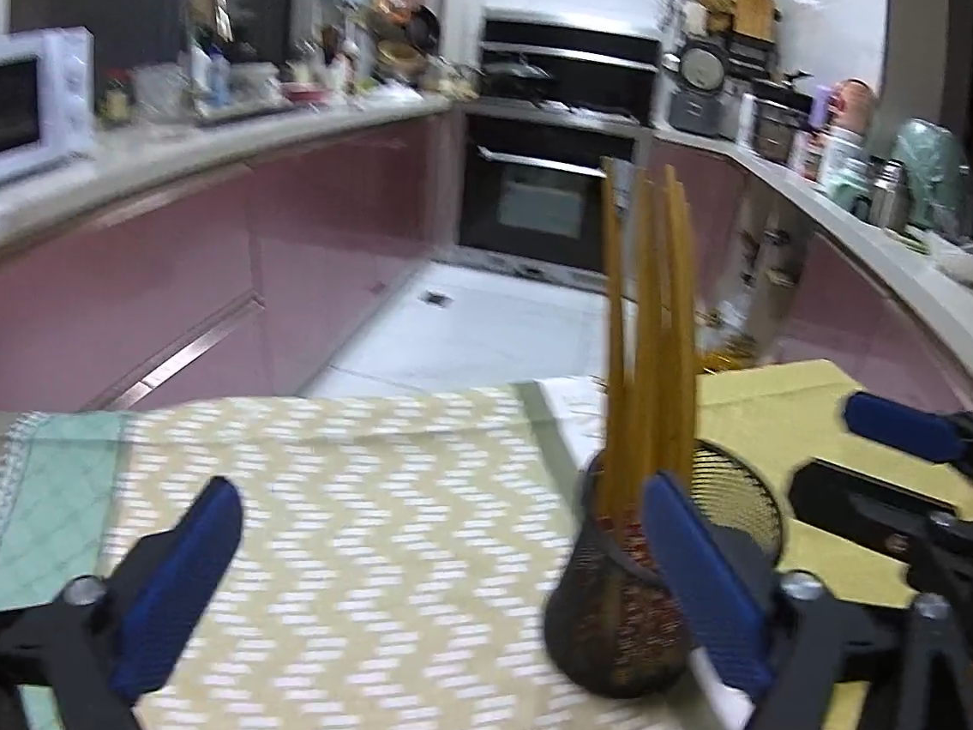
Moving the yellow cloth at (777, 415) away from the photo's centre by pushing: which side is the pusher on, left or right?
left
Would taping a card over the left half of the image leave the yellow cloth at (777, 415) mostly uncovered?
yes
